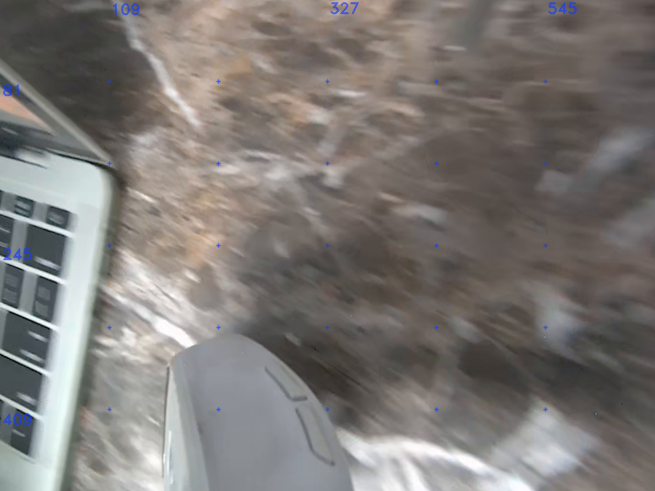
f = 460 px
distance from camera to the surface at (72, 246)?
172 mm.
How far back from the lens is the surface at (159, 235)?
Looks like 174 mm.
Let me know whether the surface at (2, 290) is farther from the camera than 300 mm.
no
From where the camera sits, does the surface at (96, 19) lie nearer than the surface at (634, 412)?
no
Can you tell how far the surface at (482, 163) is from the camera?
Approximately 148 mm.
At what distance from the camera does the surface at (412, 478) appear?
It's 148 mm away.
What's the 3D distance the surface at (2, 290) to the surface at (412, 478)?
About 179 mm.
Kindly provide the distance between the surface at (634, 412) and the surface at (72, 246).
Somewhere around 195 mm.
